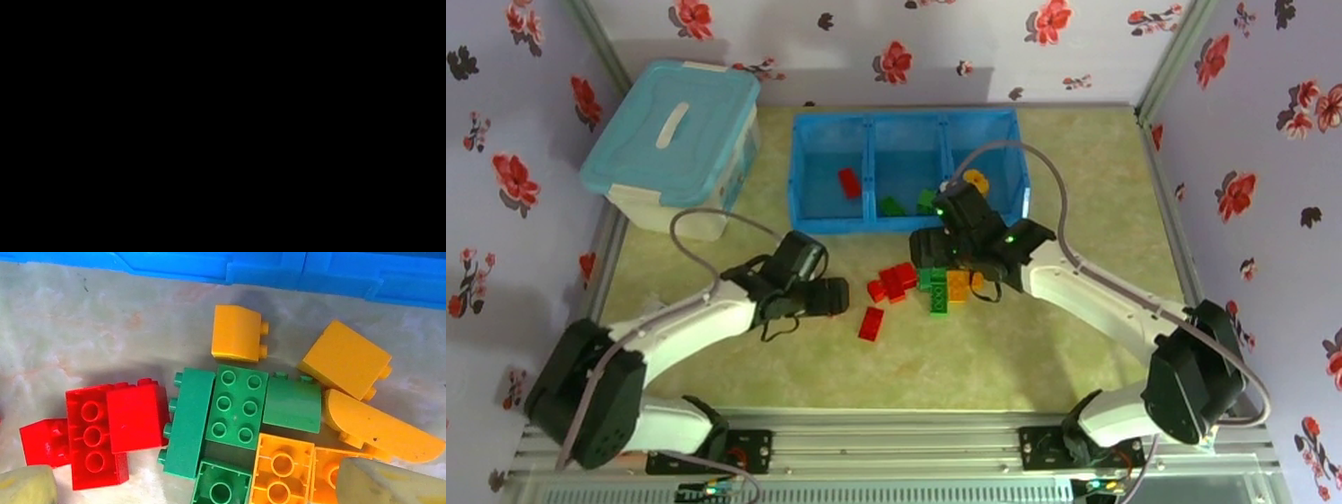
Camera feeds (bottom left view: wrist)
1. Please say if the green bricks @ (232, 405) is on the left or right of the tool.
Going by the photo, right.
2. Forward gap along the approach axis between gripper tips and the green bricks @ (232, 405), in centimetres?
About 10.9 cm.
